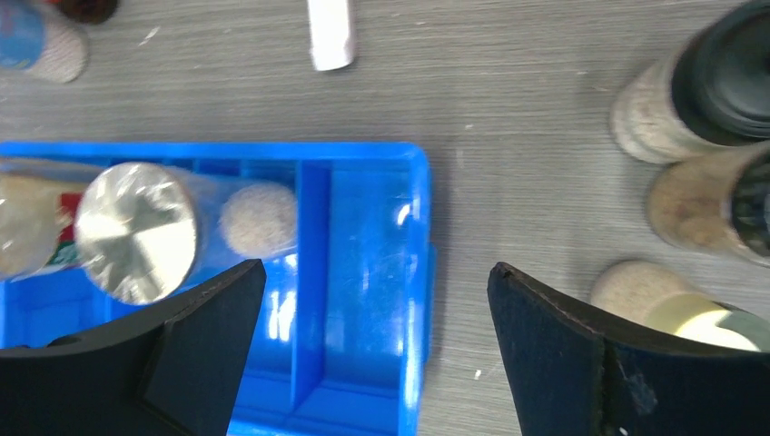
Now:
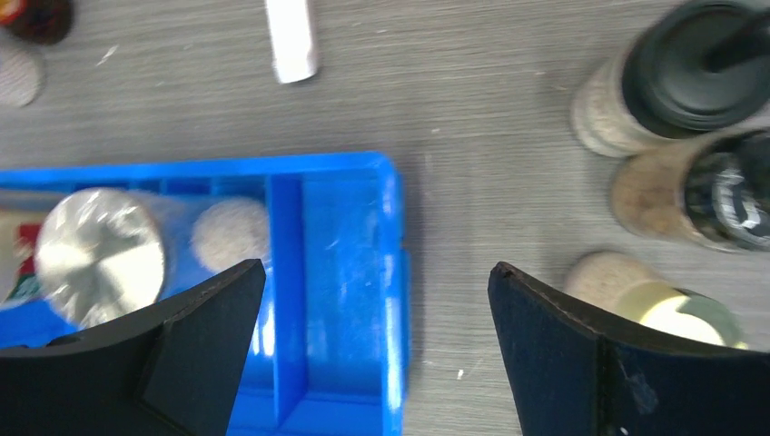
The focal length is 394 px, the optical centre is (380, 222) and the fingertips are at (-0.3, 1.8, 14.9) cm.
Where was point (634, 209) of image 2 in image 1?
[672, 218]
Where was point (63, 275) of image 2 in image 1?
[99, 245]
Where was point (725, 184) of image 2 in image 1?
out of view
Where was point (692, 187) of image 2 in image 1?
[741, 197]
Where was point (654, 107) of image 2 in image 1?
[708, 111]
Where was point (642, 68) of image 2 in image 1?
[697, 70]
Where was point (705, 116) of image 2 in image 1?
[763, 123]
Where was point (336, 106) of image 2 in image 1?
[369, 97]
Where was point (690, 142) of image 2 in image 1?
[743, 150]
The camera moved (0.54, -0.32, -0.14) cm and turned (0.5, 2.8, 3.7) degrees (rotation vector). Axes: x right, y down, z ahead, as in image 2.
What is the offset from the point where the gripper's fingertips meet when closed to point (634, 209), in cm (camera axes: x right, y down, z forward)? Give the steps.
In image 1: (672, 218)
Lens distortion: small
With the camera's turn undone = (672, 218) rotated by (-0.5, -2.8, -3.7) degrees = (642, 204)
Shift in x = 642 - 634 = 8 px, too small to triangulate
Depth by eye ~ 26.1 cm
Right of the camera ~ 17.0 cm
Down from the camera ~ -0.9 cm
Offset = (right, down, depth) - fingertips = (17.0, -0.9, 26.1) - (-0.3, 1.8, 14.9) = (17.3, -2.7, 11.2) cm
Between the fingers? no
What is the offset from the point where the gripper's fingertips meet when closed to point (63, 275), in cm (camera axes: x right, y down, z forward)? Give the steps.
In image 1: (99, 245)
Lens distortion: small
With the camera's turn undone = (99, 245) rotated by (-0.5, -2.8, -3.7) degrees = (71, 269)
Shift in x = 71 - 63 = 8 px, too small to triangulate
Depth by eye ~ 18.6 cm
Right of the camera ~ -15.2 cm
Down from the camera ~ 2.5 cm
Offset = (right, down, depth) - fingertips = (-15.2, 2.5, 18.6) - (-0.3, 1.8, 14.9) = (-14.9, 0.7, 3.7) cm
Between the fingers? no
